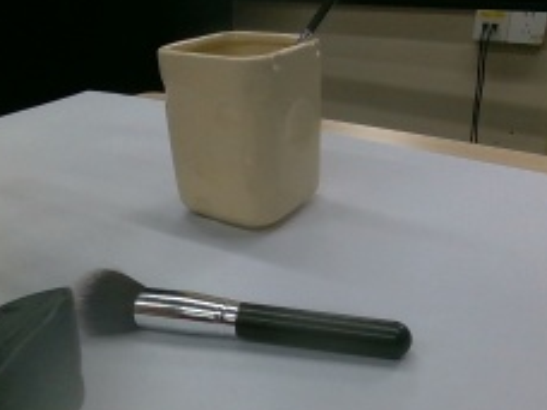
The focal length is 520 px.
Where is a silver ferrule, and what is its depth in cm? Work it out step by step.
Pixel: (185, 312)
Endpoints: (134, 306), (235, 316)
Apparent size = sqrt((235 - 134)**2 + (316 - 306)**2) = 101 px
Actual size ~ 4.9 cm
Distance = focal length * actual size / apparent size = 520 * 4.9 / 101 = 25.2 cm
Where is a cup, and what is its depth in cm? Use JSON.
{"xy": [241, 75], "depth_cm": 28.7}
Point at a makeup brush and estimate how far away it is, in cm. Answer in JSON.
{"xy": [121, 308], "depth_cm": 25.6}
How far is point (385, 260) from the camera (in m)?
0.311
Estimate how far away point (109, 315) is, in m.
0.259
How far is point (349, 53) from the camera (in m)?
1.555
